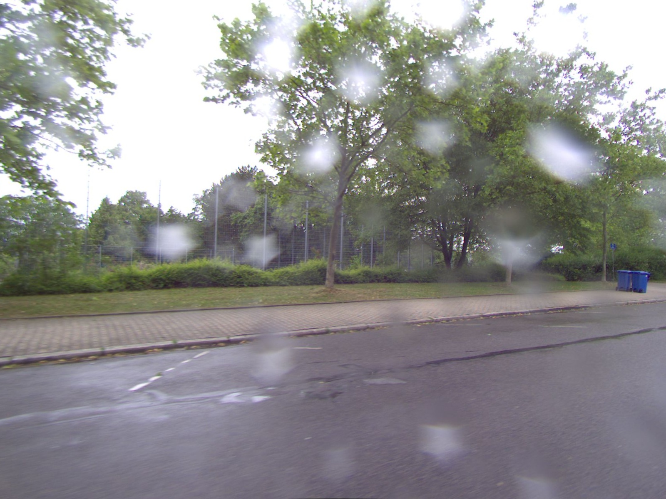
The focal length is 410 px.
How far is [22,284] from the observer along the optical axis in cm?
1149

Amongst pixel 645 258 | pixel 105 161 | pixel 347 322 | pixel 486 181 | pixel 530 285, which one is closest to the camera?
pixel 347 322

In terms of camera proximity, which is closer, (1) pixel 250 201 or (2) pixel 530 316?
(2) pixel 530 316

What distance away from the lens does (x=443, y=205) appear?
19.5 metres

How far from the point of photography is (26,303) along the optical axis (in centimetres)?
949

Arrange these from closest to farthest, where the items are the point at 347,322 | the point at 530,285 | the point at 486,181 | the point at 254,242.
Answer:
the point at 347,322 → the point at 486,181 → the point at 530,285 → the point at 254,242

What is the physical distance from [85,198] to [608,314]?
694 inches

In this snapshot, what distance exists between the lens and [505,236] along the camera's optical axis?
23.1 m

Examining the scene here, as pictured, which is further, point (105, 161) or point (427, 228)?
point (427, 228)

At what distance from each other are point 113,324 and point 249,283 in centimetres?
723

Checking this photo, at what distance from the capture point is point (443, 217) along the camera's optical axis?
74.0 feet

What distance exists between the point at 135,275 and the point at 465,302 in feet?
36.0

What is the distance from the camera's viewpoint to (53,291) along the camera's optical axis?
1160cm

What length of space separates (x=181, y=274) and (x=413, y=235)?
11867 mm

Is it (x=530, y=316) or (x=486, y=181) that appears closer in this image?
(x=530, y=316)

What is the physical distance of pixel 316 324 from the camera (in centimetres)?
897

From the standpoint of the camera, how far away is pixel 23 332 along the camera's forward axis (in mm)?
7321

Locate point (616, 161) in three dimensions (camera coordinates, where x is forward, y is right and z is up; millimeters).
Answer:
(16929, 11836, 3545)

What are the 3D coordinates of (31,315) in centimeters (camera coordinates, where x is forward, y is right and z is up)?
(867, -629, -133)

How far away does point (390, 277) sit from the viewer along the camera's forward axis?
65.9ft

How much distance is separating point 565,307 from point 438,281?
22.0ft

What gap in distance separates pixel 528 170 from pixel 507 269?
15.7 ft

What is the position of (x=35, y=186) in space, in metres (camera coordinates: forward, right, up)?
(12.99, -9.28, 1.87)
